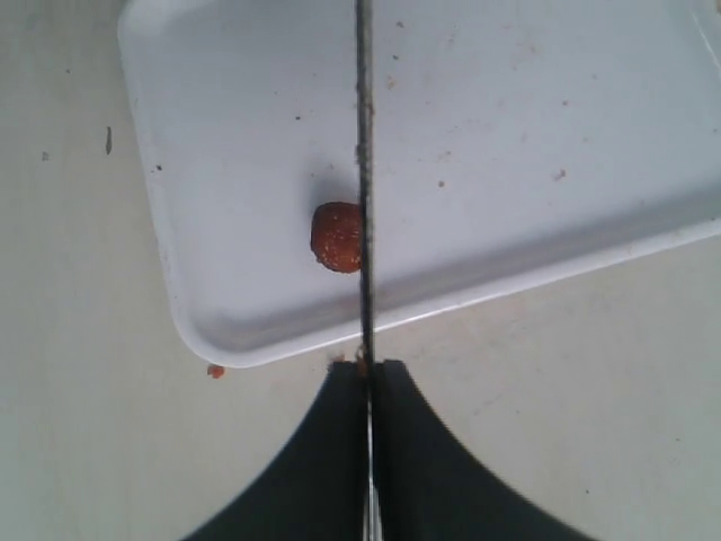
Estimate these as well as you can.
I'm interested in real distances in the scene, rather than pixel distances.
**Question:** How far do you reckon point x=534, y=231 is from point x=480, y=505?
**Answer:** roughly 7.3 in

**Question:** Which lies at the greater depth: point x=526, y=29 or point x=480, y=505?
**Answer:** That would be point x=526, y=29.

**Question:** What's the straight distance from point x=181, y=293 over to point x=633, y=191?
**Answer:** Just about 7.8 in.

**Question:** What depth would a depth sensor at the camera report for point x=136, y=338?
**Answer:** 9.8 in, roughly.

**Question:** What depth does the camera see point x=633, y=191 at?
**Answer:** It's roughly 9.3 in from the lens.

